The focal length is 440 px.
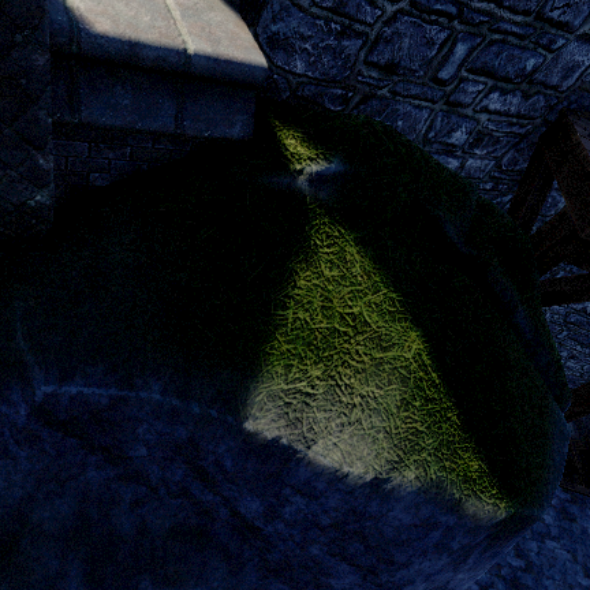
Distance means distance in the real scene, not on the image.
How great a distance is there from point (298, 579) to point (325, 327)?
7.70 ft

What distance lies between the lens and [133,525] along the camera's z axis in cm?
355

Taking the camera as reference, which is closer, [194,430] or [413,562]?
[194,430]

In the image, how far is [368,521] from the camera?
3261 mm

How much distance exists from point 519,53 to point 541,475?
3.62 m

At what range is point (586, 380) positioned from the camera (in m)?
11.8

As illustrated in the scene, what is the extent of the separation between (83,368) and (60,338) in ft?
0.89

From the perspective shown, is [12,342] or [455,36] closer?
[12,342]

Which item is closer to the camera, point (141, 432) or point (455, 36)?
point (141, 432)

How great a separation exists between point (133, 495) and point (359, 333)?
233 centimetres

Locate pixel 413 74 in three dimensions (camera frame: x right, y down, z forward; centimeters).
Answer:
(93, -176, 377)

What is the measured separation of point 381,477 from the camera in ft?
10.2

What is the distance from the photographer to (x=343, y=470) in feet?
10.1

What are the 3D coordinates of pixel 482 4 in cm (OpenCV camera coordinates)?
(135, -210, 350)

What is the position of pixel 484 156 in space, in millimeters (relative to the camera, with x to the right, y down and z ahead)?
(2046, -1488, 5109)

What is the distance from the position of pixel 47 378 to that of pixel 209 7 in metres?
2.80

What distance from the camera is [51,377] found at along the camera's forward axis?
9.64 ft

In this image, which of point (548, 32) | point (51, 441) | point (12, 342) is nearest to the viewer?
point (12, 342)

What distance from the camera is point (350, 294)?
3219 millimetres

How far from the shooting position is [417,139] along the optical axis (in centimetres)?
445

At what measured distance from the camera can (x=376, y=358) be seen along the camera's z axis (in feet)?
10.5

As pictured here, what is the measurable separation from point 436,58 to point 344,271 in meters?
1.92

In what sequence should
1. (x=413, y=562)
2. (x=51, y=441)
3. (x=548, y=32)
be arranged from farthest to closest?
(x=548, y=32) → (x=413, y=562) → (x=51, y=441)
